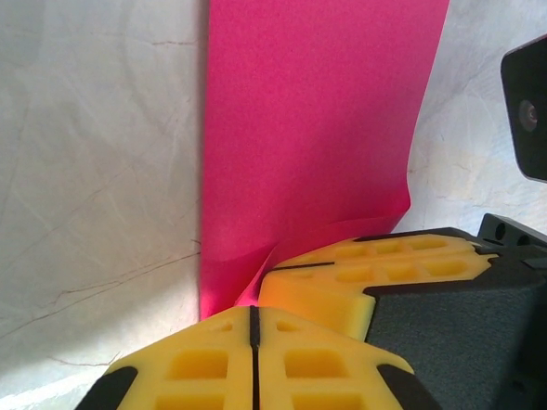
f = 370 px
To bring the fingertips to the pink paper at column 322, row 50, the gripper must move 18 mm right, 63 mm up and 37 mm forward.
